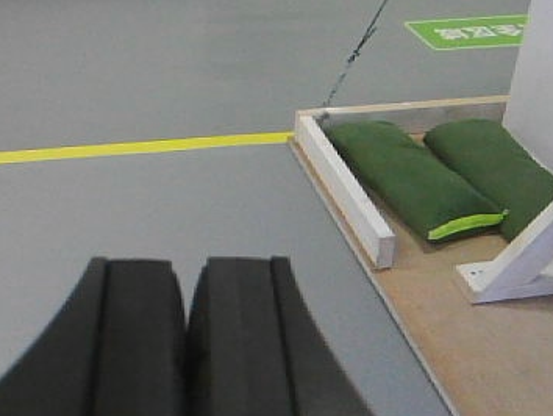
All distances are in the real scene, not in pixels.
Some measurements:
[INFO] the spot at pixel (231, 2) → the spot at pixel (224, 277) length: 2.75m
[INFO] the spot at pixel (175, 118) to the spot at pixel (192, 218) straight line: 0.46m
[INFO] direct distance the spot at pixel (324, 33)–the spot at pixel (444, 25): 0.44m
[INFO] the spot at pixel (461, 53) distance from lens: 2.51m
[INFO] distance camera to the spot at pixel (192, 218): 1.65m
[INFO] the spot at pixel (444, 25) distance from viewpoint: 2.70m
